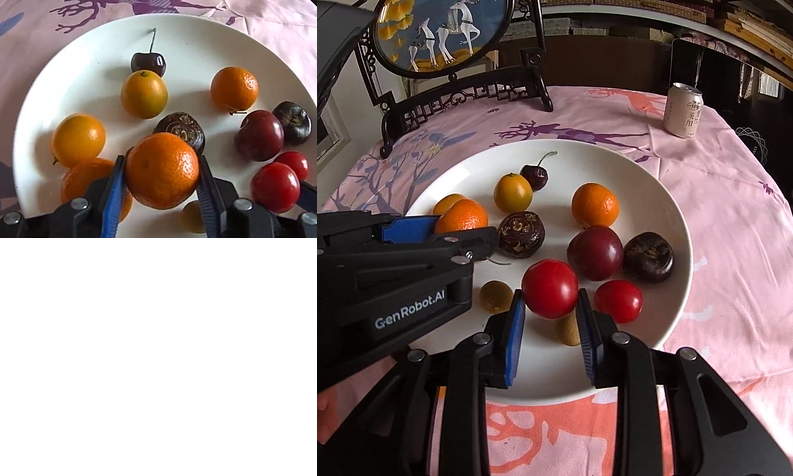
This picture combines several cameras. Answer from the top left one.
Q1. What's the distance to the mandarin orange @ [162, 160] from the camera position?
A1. About 10.1 cm.

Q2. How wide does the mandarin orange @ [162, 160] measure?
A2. About 3.8 cm.

